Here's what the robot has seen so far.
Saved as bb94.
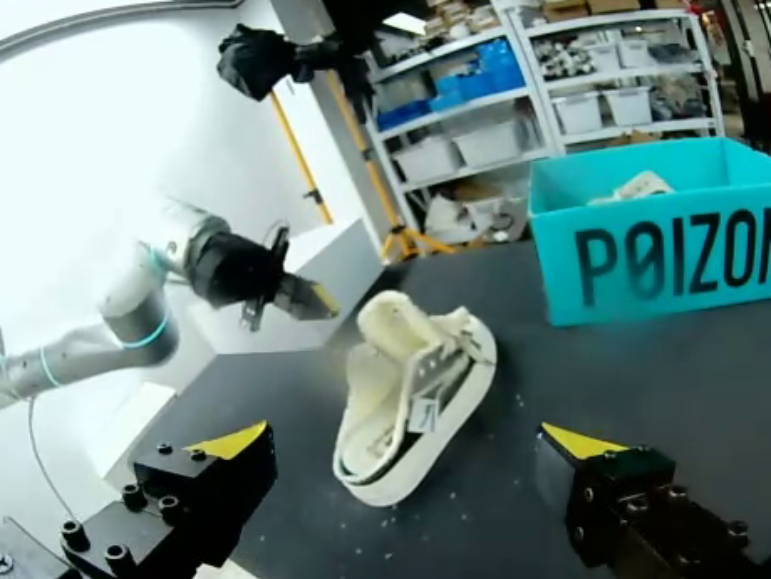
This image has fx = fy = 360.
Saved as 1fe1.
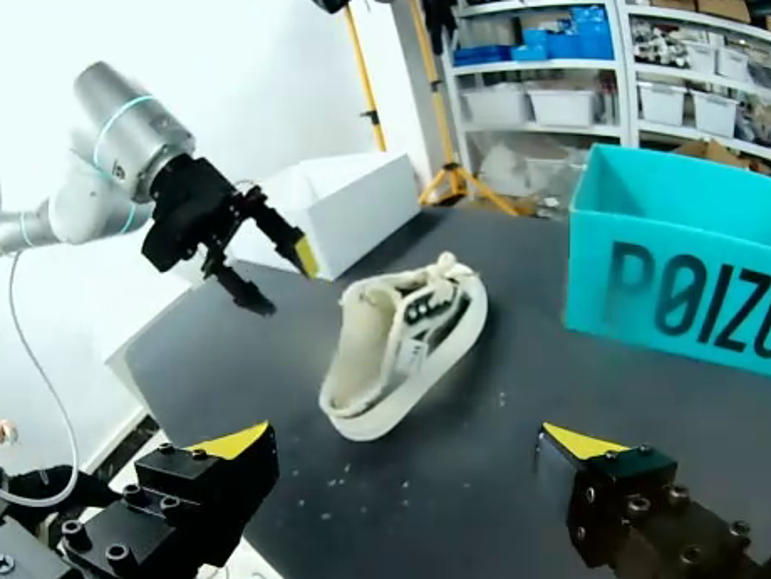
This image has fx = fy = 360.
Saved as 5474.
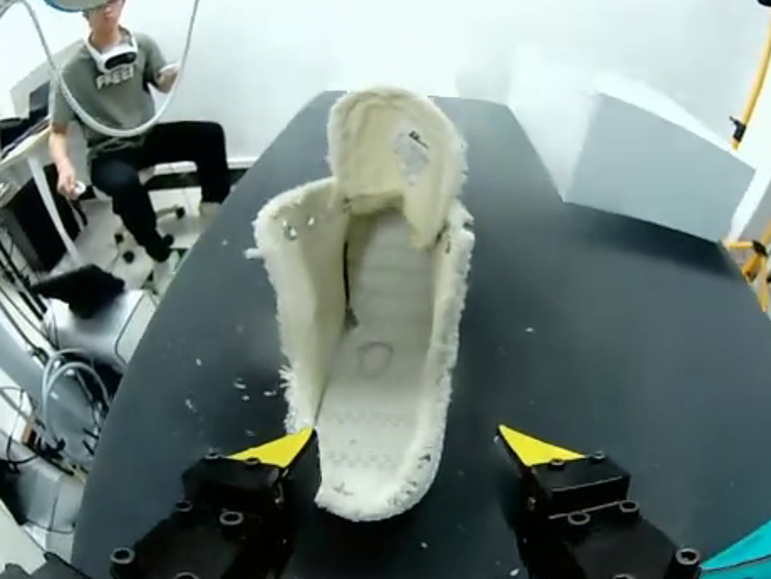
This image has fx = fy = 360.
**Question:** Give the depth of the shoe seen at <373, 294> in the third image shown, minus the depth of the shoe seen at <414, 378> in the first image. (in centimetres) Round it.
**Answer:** -9

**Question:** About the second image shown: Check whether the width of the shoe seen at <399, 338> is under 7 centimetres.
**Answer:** no

